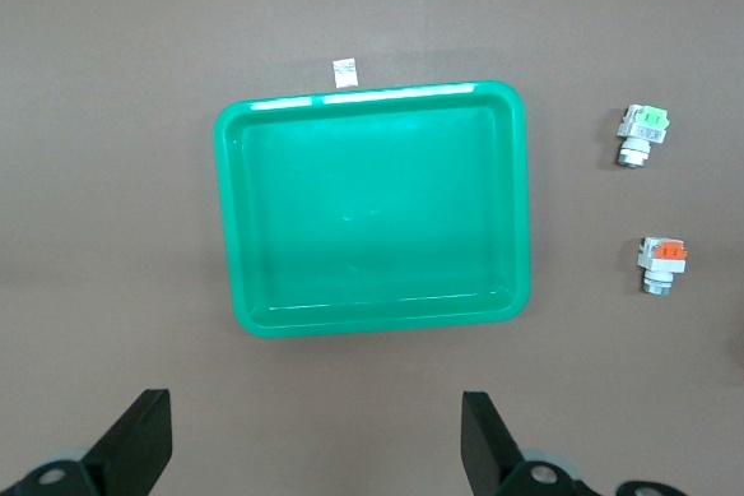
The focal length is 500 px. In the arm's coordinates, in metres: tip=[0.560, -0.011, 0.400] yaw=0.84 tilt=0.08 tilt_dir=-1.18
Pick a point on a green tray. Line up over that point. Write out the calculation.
Green tray: at (375, 204)
Going straight down, the gripper lands at: (352, 213)
Error right in the image ~ 0.026 m
Error up in the image ~ 0.010 m
Image right, in the arm's axes = (cos(yaw), sin(yaw)) = (cos(0.84), sin(0.84)) = (0.667, 0.745)
Image up, in the arm's axes = (-sin(yaw), cos(yaw)) = (-0.745, 0.667)
Move = error right * image right + error up * image up = 0.026 * (0.667, 0.745) + 0.010 * (-0.745, 0.667) = (0.010, 0.026) m
Target = tip + move = (0.560, -0.011) + (0.010, 0.026) = (0.570, 0.015) m
Distance to move = sqrt(0.010**2 + 0.026**2) = 0.028 m
Lined up already (within 0.02 m)? 0.028 >= 0.02, so no
